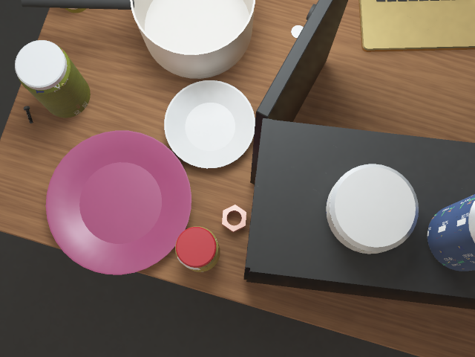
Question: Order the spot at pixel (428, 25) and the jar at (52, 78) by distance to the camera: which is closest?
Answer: The jar at (52, 78)

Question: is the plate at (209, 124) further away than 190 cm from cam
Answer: No

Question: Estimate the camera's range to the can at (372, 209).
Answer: 58.8 cm

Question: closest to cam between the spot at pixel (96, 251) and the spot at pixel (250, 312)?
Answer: The spot at pixel (96, 251)

